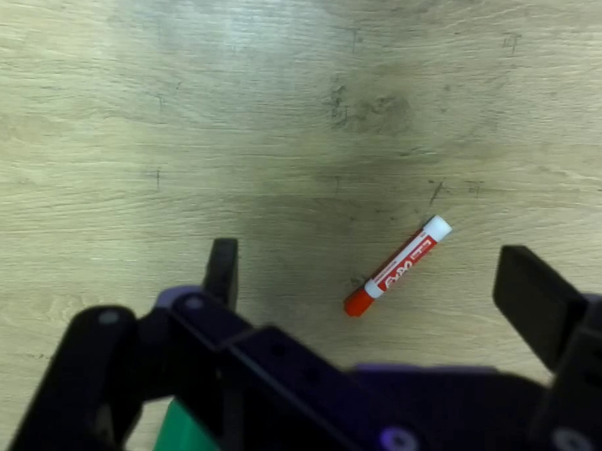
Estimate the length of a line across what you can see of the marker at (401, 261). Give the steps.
Physical size: about 12.1 cm
Edges: (347, 312), (445, 221)
Size in pixels = sqrt((445 - 347)^2 + (312 - 221)^2) = 134 px
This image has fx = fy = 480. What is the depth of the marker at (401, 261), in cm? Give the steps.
Depth = focal length * physical size / size in pixels = 480 * 12.1 / 134 = 43.3 cm
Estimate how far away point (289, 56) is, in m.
0.378
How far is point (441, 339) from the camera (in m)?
0.471
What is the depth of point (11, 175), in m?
0.406
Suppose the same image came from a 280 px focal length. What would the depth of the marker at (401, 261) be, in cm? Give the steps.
Depth = focal length * physical size / size in pixels = 280 * 12.1 / 134 = 25.3 cm
